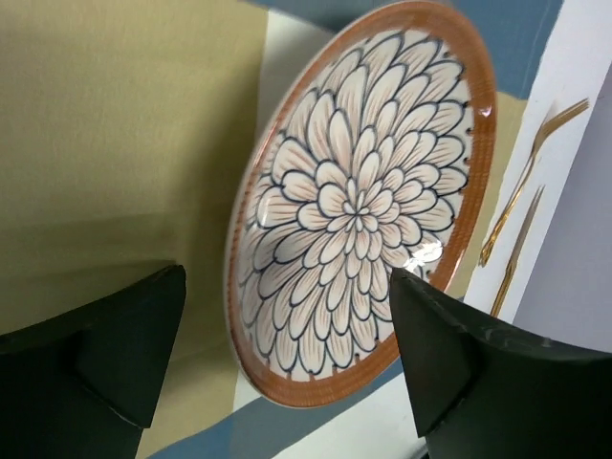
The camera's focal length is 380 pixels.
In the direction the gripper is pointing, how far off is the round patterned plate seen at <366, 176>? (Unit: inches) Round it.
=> Around 3 in forward.
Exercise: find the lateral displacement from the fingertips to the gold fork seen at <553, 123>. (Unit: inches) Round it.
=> Estimate: 12 in right.
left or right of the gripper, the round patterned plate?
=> Going by the photo, right.
